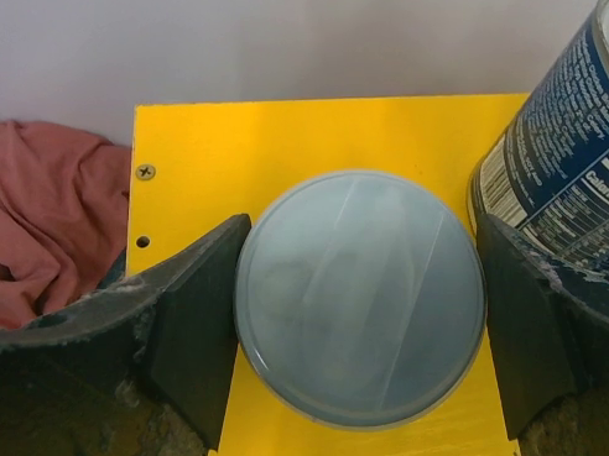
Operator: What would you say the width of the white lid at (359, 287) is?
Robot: Something like 6.3 centimetres.
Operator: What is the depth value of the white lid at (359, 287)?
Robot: It's roughly 12.2 centimetres from the lens.
